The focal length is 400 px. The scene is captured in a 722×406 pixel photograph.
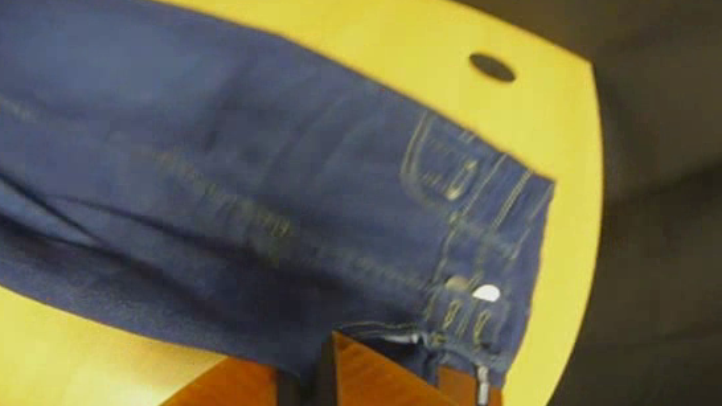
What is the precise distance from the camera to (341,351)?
0.438 feet

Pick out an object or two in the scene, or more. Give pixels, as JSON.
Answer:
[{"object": "jeans", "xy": [195, 138]}]

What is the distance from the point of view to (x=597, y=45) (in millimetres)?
404

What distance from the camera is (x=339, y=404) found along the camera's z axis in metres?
0.095

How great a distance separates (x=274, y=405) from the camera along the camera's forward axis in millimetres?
93

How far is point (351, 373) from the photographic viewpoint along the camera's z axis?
0.380 feet

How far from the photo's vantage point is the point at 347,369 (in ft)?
0.390
